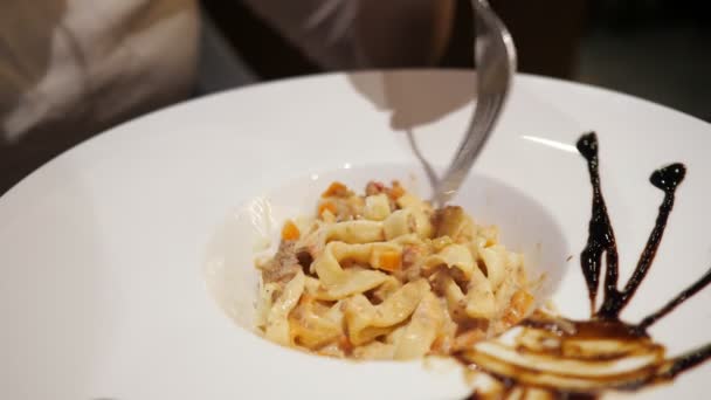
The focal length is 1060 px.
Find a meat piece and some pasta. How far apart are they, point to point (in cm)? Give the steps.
Meat piece: pixel (282, 264), depth ≈ 46.5 cm
Pasta: pixel (389, 280), depth ≈ 45.3 cm
Offset across the image ≈ 4.7 cm
Depth offset = 46.5 − 45.3 = 1.2 cm
Straight-line distance = √(offset across the image² + depth offset²) = √(4.7² + 1.2²) = 4.9 cm
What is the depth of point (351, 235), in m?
0.480
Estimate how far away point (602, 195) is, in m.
0.460
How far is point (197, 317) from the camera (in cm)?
40.7
